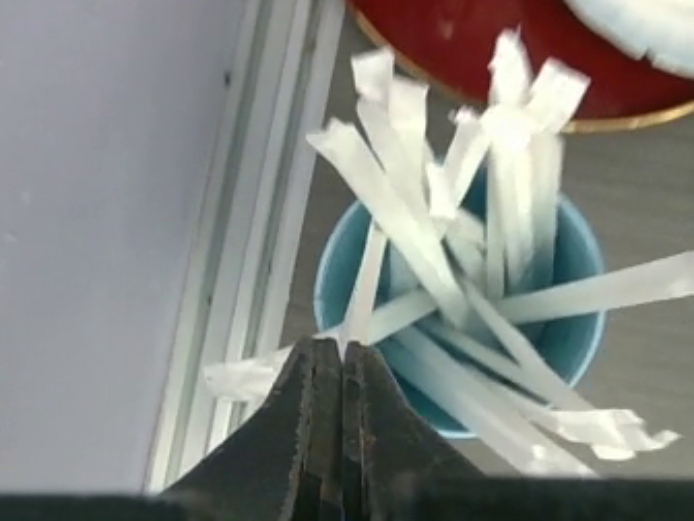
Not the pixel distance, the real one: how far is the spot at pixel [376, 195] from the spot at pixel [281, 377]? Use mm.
177 mm

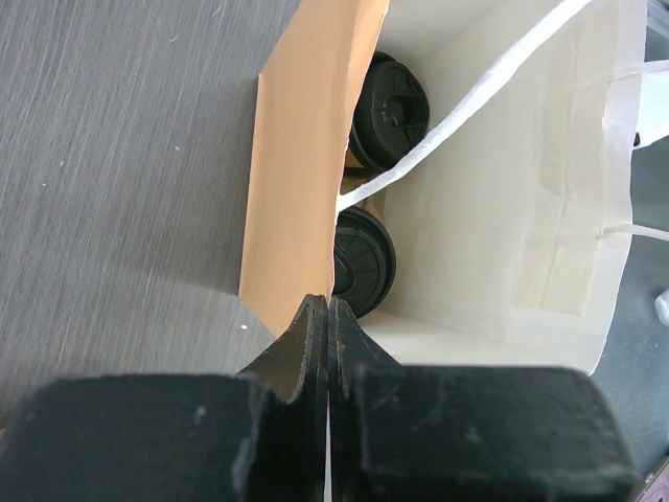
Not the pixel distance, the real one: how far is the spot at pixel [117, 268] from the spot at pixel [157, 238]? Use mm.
41 mm

